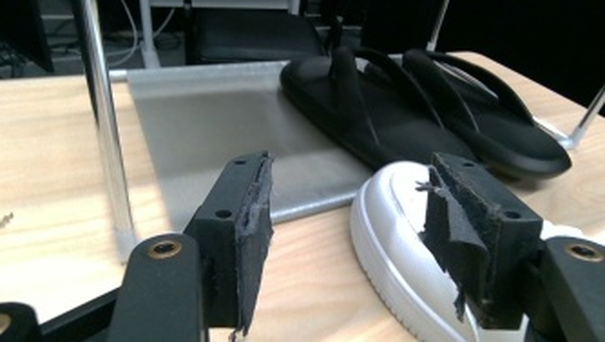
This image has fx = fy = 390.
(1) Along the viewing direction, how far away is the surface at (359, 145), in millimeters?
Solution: Approximately 340 mm
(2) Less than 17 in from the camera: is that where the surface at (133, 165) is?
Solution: Yes
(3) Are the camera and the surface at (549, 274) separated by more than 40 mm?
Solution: Yes
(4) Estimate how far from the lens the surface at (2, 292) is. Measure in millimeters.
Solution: Approximately 226 mm
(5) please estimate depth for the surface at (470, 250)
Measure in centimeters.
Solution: Approximately 7.8 cm
